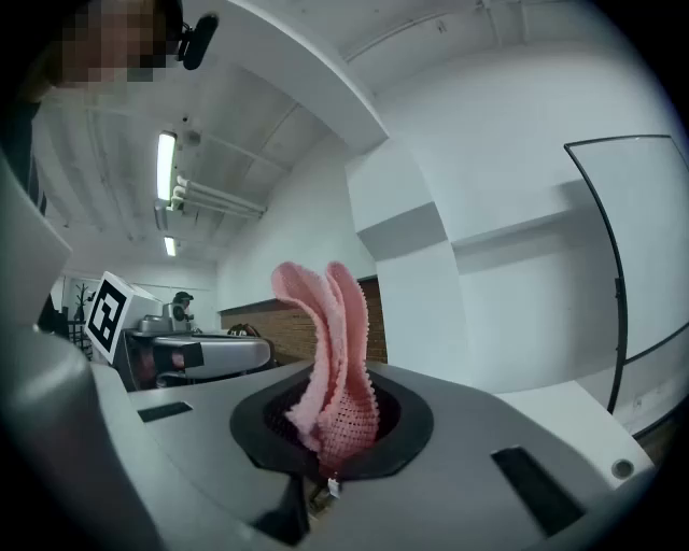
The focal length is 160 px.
* **point (209, 327) depth:** 4.06 meters
* **nearer of point (242, 240) and point (407, 250):** point (407, 250)
* **proximity winner point (380, 324) vs point (195, 236):** point (380, 324)
* **point (437, 231) camera range:** 0.67 meters
* **sensor-to-point (281, 145) distance:** 1.51 meters
* **measured distance point (281, 145) to point (195, 236):** 3.08 meters
